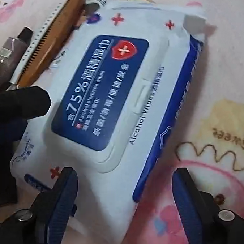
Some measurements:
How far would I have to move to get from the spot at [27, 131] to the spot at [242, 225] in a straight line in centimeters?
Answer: 13.9
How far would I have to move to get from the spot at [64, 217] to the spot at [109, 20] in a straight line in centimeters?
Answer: 13.3
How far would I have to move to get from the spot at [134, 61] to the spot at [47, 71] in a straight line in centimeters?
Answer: 9.7
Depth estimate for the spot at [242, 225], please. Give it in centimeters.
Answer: 6.8
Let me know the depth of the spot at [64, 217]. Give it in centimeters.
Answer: 9.0
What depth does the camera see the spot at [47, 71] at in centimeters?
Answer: 19.0
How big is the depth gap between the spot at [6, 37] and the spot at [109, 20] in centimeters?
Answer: 8.3
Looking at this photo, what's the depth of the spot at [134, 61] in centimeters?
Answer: 13.0
